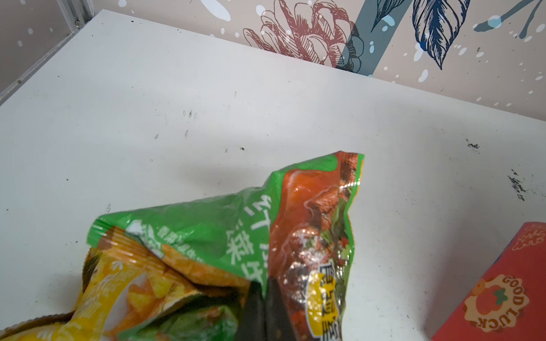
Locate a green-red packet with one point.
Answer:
(311, 227)

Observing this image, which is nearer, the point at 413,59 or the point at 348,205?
the point at 348,205

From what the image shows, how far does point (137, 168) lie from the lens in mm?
282

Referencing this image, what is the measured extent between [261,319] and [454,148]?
525mm

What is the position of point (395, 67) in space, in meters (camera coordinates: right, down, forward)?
(0.275, -0.218, 0.521)

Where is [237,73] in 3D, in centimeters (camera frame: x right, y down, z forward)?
(-6.8, -17.2, 42.2)

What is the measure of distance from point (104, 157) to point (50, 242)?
102 millimetres

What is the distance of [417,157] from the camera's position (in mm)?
419

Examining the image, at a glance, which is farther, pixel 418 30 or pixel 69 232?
pixel 418 30

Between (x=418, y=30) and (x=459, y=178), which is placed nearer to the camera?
(x=459, y=178)

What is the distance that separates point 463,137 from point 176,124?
0.550 meters

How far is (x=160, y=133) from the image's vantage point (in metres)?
0.316

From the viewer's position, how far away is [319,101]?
0.435 meters

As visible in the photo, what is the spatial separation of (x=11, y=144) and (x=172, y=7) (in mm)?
350

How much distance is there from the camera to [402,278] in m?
0.298

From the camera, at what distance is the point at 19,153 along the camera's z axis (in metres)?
0.256

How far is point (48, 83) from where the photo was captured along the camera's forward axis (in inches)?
12.34

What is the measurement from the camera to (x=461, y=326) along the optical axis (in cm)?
23.8
